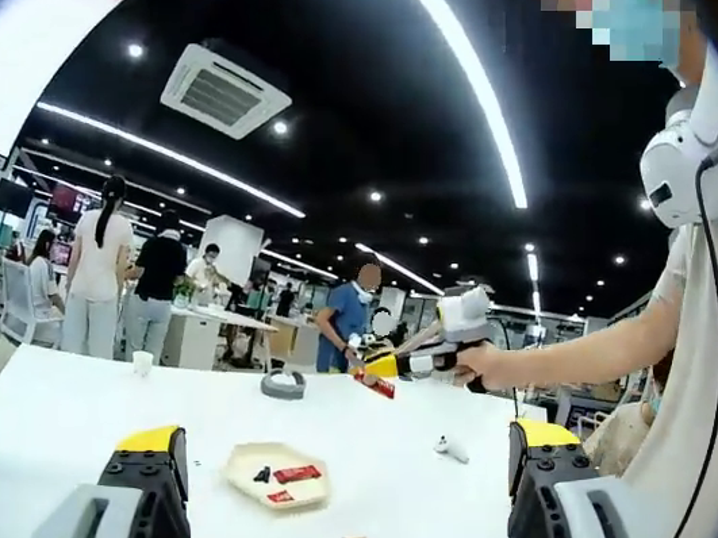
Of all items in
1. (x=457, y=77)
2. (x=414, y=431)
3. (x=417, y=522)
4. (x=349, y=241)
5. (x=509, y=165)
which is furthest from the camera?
(x=349, y=241)

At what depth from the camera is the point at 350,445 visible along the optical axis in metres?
0.664

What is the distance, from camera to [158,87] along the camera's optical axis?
1.878m

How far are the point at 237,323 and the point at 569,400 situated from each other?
150.05 inches

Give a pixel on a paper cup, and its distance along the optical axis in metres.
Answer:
(142,361), 0.637 metres

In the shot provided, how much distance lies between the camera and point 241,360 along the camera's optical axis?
4055mm

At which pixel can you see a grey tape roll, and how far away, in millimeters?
(283, 384), 959 millimeters

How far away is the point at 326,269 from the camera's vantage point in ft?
19.019

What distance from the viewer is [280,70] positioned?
1.836 m

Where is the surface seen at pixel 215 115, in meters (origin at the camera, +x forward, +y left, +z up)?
(2.025, 1.221, 1.383)

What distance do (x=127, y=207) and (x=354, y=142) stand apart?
539.6 centimetres

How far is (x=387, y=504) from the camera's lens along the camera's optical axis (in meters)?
0.406

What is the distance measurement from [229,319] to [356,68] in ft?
9.122

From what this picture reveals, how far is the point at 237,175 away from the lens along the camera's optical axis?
3.835m

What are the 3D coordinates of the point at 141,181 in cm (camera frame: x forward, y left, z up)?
(440.2, 437.2, 191.1)

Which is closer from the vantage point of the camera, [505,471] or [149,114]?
[505,471]

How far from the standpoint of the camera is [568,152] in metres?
1.927

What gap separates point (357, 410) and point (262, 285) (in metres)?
3.603

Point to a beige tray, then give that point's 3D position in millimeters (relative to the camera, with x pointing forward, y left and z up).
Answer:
(249,462), at (434, 211, -375)

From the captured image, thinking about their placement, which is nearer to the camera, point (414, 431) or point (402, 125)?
point (414, 431)
